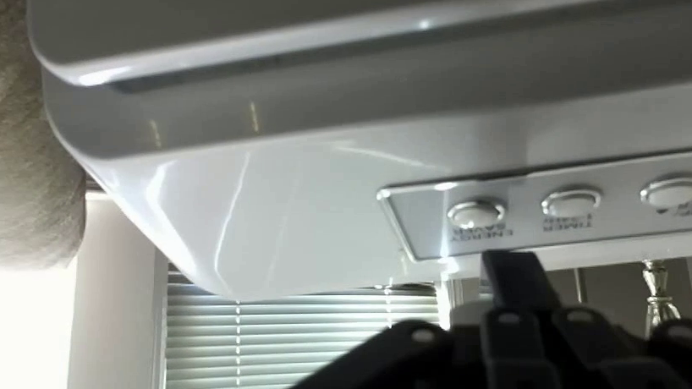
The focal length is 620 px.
Prompt: How far into the scene is the panel at (420, 215), counting from the camera, in cm?
Response: 17.3 centimetres

Prompt: whats closer to the camera the spot at (57, 199) or the spot at (688, 177)
Response: the spot at (688, 177)

Prompt: Say which is more distant from the camera: the spot at (19, 57) or the spot at (78, 280).
Response: the spot at (78, 280)

Prompt: Which of the two, the spot at (115, 180) or the spot at (618, 36), is further from the camera?
Response: the spot at (115, 180)

Prompt: Looking at this photo, what's the depth of the spot at (581, 101), in cm?
Response: 12.8 centimetres

Prompt: Give the 3D distance separating the panel at (420, 215) and the spot at (115, 180). Answer in cm.
Response: 8.1 centimetres

